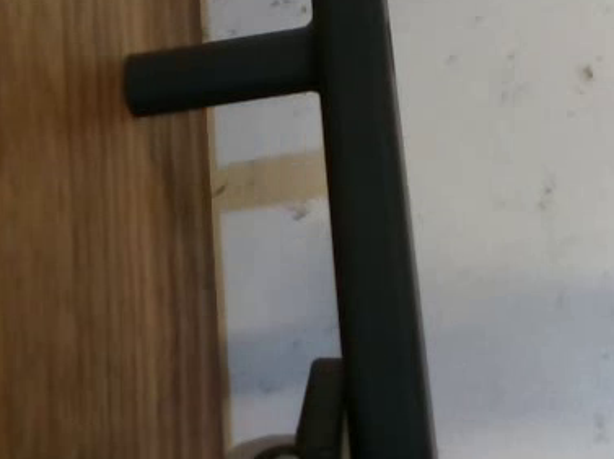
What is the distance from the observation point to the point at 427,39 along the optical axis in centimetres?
26.9

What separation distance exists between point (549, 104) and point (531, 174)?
20mm

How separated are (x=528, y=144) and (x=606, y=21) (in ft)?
0.130

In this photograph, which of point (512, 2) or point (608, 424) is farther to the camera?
point (512, 2)

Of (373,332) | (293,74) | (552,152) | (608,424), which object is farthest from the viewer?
(552,152)

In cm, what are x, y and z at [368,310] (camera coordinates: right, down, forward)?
(1.1, 1.4, 17.4)

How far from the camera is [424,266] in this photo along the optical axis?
253 millimetres

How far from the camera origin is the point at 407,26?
0.890 ft

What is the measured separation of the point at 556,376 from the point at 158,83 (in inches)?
4.59

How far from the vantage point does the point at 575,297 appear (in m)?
0.240

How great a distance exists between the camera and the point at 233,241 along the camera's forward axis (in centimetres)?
26.9

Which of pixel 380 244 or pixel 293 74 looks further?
pixel 293 74

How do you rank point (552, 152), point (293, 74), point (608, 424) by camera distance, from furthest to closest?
point (552, 152) > point (608, 424) > point (293, 74)

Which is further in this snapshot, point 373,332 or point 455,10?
point 455,10

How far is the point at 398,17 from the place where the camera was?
10.76 inches

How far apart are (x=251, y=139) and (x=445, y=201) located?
0.190 feet

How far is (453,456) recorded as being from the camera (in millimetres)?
238

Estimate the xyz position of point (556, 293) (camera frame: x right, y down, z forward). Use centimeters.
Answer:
(6.2, 1.6, 24.2)

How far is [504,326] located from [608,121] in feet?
0.197

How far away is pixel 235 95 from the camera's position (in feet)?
0.665

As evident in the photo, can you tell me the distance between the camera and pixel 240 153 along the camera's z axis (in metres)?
0.275

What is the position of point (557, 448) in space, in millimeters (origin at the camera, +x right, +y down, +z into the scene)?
(60, 52, 232)

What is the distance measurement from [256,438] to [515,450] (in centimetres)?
6.5
